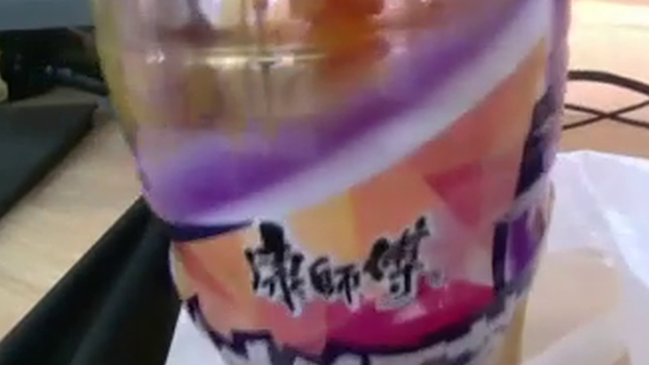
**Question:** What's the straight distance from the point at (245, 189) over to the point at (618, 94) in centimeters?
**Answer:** Around 34.5 cm.

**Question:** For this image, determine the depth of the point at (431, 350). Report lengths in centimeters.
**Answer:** Its depth is about 8.1 cm.

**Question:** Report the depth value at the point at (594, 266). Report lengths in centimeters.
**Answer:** Roughly 17.1 cm.

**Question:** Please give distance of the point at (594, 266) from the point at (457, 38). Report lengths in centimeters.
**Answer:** ~12.9 cm

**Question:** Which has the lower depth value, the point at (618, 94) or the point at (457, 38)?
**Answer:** The point at (457, 38) is nearer the lens.

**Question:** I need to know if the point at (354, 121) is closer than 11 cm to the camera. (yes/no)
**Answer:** Yes

